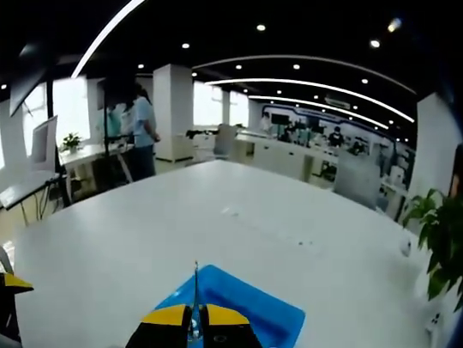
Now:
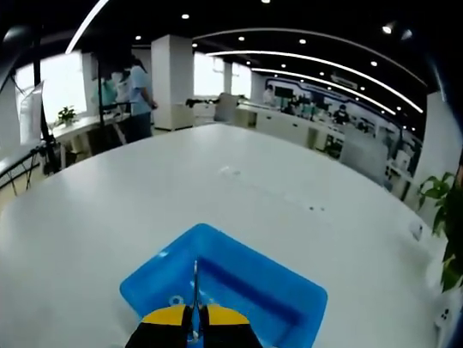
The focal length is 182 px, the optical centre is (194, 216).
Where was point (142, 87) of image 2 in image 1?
[145, 119]
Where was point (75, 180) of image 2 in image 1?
[86, 215]
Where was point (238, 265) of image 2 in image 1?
[238, 297]
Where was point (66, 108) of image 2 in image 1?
[71, 135]
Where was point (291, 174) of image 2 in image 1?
[286, 210]
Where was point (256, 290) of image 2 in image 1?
[253, 315]
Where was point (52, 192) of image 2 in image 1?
[66, 225]
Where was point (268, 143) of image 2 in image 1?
[265, 179]
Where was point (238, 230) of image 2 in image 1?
[238, 267]
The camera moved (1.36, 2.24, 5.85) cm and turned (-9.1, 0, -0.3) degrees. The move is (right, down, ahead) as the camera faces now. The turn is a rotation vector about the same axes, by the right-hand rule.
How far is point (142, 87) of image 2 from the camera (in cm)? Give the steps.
Match in image 1: (145, 119)
Lens distortion: too large to triangulate
Depth ~ 151.5 cm
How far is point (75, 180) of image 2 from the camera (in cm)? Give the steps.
Match in image 1: (86, 215)
Lens distortion: too large to triangulate
Depth ~ 43.7 cm
